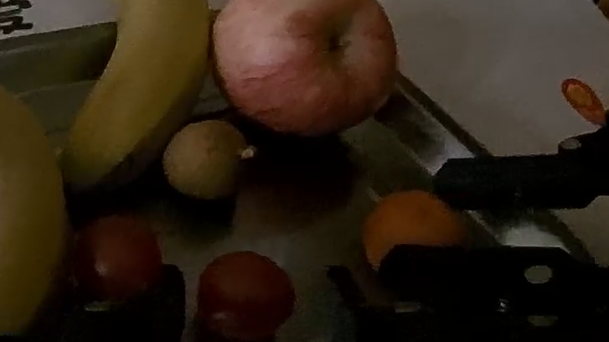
[request] In this frame rotated by 180 degrees, is the pink apple to the right or left of the small brown round fruit at (x=205, y=158)?
[reply] Left.
[request] To decrease the gap between the small brown round fruit at (x=205, y=158) and the pink apple by moving only the small brown round fruit at (x=205, y=158), do I sweep it right or left in the image?
[reply] Right.
[request] If the pink apple and the small brown round fruit at (x=205, y=158) were moved into a crowded drawer, which would need the larger clear patch, the small brown round fruit at (x=205, y=158) or the pink apple?
[reply] The pink apple.
